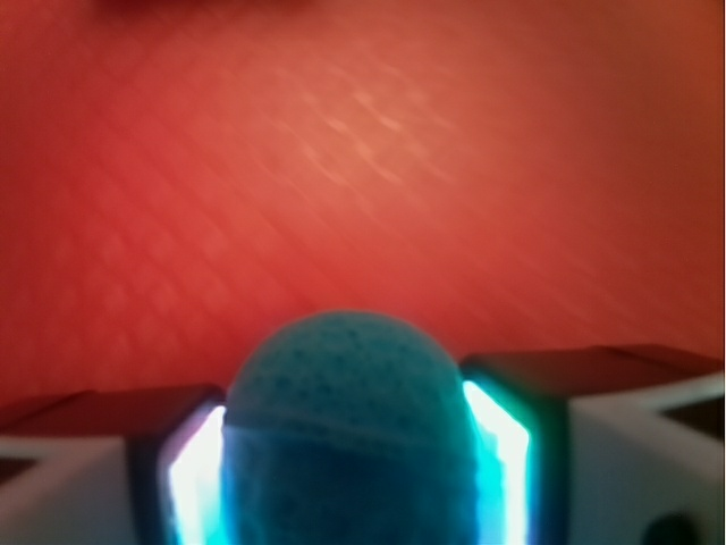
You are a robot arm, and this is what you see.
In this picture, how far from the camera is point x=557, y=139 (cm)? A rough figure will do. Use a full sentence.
The z-distance from the camera to point x=557, y=139 is 9 cm.

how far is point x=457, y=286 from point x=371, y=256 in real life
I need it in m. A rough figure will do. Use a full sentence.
The actual distance between point x=371, y=256 and point x=457, y=286 is close to 0.02 m.

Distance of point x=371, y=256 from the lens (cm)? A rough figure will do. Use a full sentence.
Looking through the camera, point x=371, y=256 is about 9 cm away.

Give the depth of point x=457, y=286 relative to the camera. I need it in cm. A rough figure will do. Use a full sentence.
Point x=457, y=286 sits 9 cm from the camera.

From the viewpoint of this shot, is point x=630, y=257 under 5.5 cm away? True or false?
false

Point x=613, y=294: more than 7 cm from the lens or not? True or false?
true

